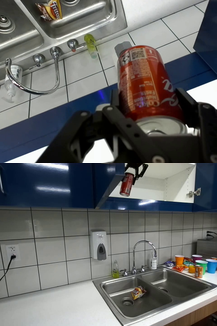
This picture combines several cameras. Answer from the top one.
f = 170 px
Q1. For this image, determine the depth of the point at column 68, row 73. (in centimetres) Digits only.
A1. 84.7

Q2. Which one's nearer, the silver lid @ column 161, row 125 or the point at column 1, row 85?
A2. silver lid @ column 161, row 125

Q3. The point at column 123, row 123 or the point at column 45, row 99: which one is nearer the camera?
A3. point at column 123, row 123

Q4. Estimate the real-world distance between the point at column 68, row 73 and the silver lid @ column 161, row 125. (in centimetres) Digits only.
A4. 76.3

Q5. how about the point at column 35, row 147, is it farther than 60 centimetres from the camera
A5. no

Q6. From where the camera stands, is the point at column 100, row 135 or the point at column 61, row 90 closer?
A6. point at column 100, row 135

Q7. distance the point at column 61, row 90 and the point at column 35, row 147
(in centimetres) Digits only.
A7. 50.6

